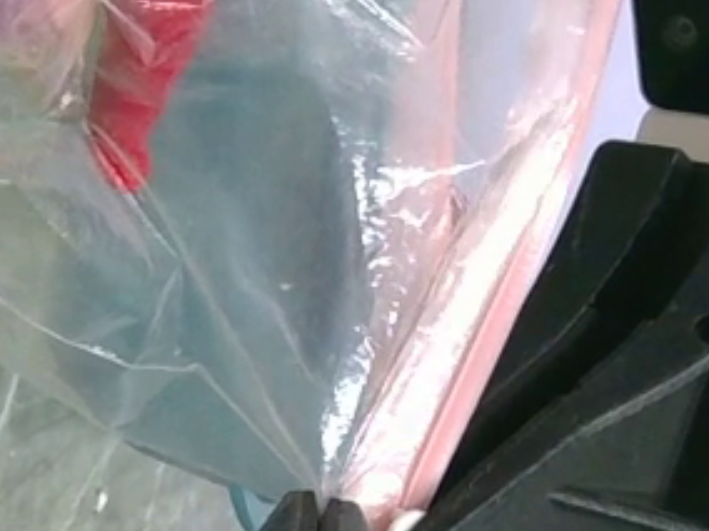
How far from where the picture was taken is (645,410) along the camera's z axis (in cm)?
18.3

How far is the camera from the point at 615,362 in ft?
0.588

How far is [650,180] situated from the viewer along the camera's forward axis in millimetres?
216

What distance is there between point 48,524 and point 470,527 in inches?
9.42

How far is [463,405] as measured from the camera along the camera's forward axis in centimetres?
16.1

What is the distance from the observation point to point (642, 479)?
0.615 ft

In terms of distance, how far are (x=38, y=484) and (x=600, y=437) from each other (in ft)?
0.756

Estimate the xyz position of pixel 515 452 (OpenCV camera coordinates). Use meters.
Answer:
(0.028, 0.032, 0.166)

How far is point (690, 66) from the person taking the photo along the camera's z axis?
0.238 meters

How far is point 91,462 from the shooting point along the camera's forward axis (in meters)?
0.372

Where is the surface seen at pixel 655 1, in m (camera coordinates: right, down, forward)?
(0.070, -0.061, 0.236)

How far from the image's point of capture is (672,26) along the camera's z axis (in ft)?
0.774

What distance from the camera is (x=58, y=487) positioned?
0.351 m

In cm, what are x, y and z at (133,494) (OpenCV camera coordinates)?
(-9.4, 9.8, 40.7)
